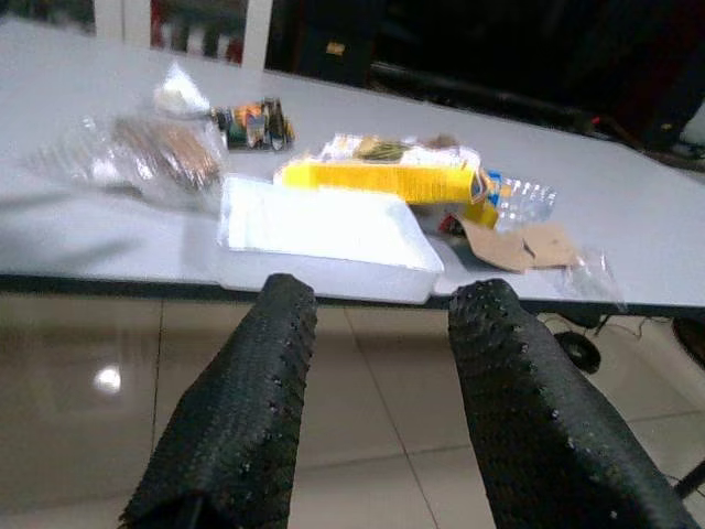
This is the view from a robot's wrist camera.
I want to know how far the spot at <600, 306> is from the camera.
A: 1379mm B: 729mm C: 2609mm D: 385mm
D

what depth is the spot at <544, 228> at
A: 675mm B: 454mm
B

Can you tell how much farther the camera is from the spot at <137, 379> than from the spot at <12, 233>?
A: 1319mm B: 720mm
B

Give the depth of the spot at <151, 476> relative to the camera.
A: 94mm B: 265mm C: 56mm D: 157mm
C

